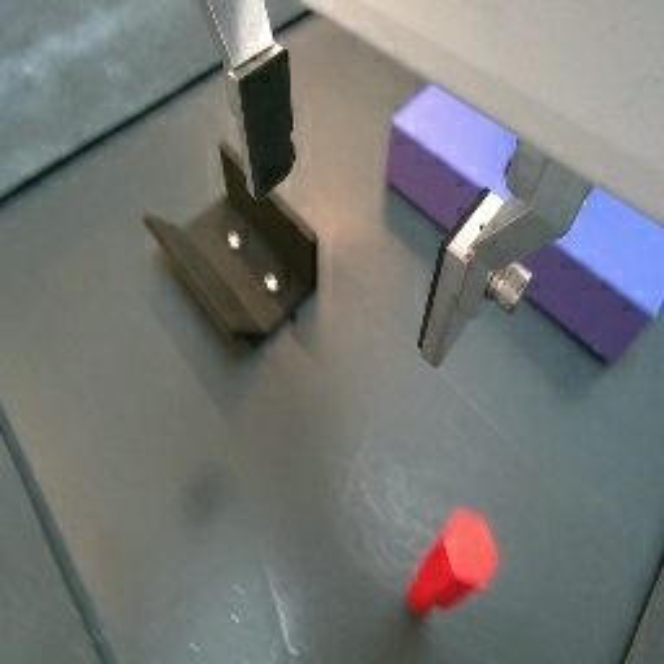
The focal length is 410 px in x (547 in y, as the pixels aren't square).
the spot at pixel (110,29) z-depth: 423 mm
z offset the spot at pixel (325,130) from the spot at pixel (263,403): 134 mm
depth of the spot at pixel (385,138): 432 mm
